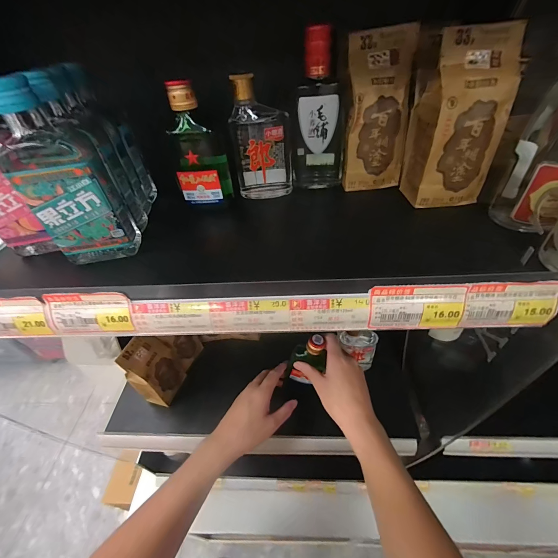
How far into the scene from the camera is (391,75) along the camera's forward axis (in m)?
0.274

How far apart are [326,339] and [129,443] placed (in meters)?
0.410

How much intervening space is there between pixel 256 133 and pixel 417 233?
0.255 meters

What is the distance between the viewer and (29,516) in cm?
139.9

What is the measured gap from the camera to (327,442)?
422 millimetres

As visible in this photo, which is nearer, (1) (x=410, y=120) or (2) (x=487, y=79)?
(2) (x=487, y=79)

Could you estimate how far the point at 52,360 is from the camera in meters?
2.000

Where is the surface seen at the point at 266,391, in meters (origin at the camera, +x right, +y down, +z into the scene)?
(-0.019, 0.179, 0.436)

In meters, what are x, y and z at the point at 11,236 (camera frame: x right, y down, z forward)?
(-0.270, -0.043, 0.276)

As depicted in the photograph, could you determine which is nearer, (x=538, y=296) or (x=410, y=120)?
(x=538, y=296)

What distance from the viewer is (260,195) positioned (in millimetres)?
356

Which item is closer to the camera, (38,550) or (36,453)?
(38,550)

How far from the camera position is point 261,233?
390 millimetres

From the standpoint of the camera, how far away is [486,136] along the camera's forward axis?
0.254 meters

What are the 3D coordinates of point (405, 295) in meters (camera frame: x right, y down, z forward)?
(0.094, 0.012, 0.202)

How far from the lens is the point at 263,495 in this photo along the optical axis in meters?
0.974

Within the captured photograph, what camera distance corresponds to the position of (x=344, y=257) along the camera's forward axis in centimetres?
41.2

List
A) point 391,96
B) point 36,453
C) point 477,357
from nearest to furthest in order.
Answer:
point 391,96 → point 477,357 → point 36,453

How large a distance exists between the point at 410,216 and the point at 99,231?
37.3 cm

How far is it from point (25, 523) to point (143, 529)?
5.857 feet

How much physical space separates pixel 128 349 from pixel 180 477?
20.9 centimetres

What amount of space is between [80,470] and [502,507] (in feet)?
6.412

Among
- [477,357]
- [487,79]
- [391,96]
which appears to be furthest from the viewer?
[477,357]
